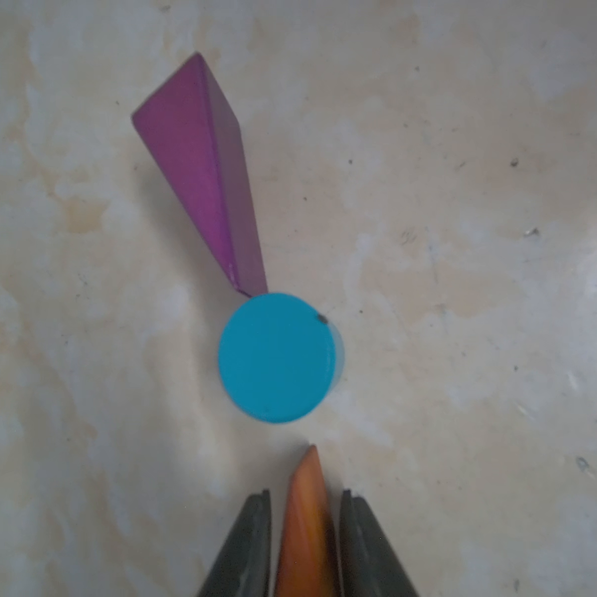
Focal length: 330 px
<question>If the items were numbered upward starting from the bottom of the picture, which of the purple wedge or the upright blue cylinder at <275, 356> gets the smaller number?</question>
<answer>the upright blue cylinder</answer>
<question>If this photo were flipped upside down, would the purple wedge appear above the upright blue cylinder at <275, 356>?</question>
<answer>no</answer>
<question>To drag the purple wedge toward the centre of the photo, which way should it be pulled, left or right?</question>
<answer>right</answer>
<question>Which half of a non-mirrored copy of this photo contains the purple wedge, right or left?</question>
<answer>left</answer>
